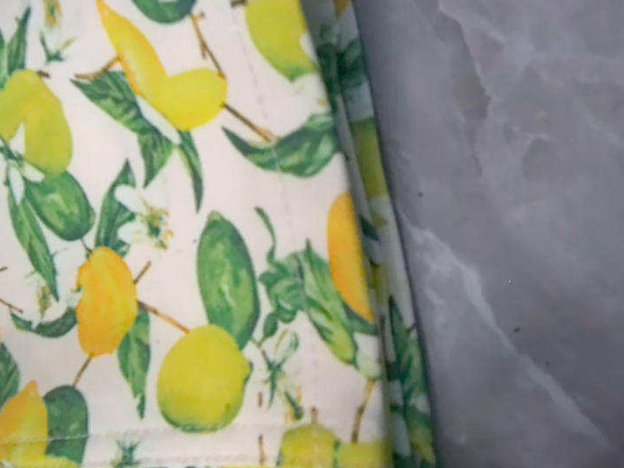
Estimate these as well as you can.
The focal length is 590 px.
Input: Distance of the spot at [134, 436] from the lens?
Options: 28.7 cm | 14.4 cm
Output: 14.4 cm
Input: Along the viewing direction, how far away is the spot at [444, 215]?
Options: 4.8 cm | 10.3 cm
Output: 10.3 cm
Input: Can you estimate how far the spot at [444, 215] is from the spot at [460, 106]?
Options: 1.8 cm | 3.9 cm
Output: 1.8 cm
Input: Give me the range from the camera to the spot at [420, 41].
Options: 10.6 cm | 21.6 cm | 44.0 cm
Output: 10.6 cm
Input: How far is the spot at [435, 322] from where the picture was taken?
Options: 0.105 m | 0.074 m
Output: 0.105 m
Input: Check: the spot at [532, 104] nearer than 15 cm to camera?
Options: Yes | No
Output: Yes
